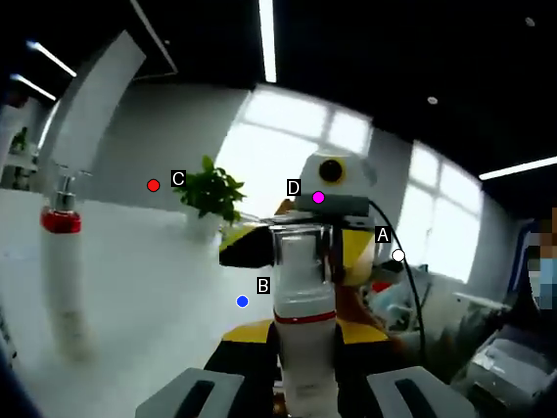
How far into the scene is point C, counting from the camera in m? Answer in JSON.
{"estimate_m": 2.337}
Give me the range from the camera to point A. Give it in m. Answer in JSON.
{"estimate_m": 2.235}
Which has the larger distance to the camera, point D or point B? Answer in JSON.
{"estimate": "point B"}
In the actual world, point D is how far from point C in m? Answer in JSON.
{"estimate_m": 2.733}
